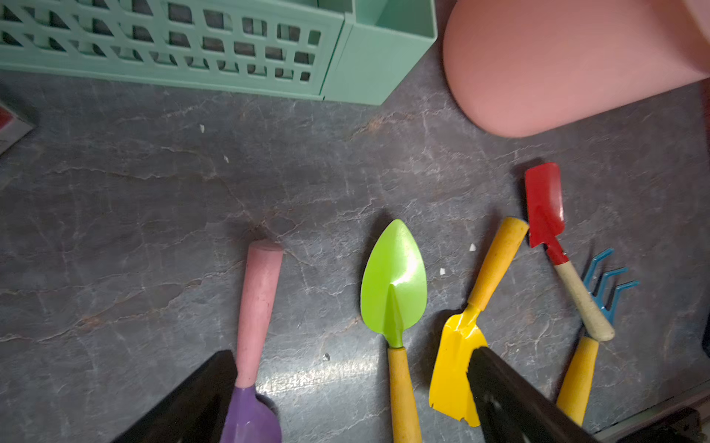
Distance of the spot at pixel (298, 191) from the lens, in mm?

226 mm.

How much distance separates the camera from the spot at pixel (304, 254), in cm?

22.4 cm.

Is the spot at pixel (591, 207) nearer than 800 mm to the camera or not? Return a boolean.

True

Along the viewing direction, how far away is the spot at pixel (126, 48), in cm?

16.6 cm.

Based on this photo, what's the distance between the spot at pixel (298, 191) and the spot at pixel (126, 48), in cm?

14.5 cm.

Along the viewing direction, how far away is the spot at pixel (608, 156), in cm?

38.3 cm.

